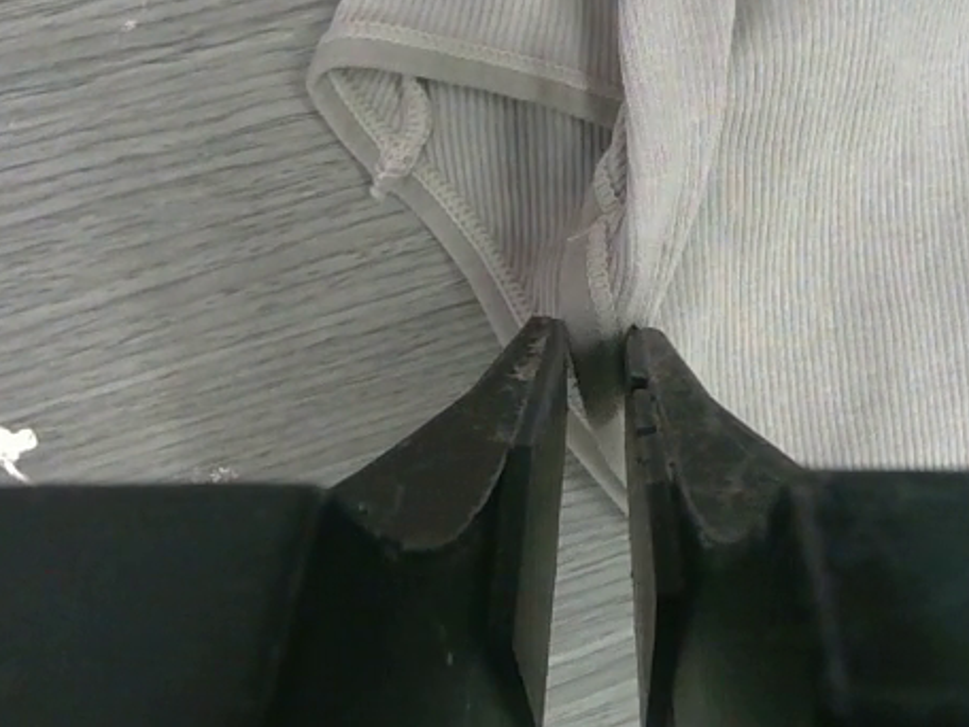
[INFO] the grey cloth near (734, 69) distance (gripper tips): 2.2 inches
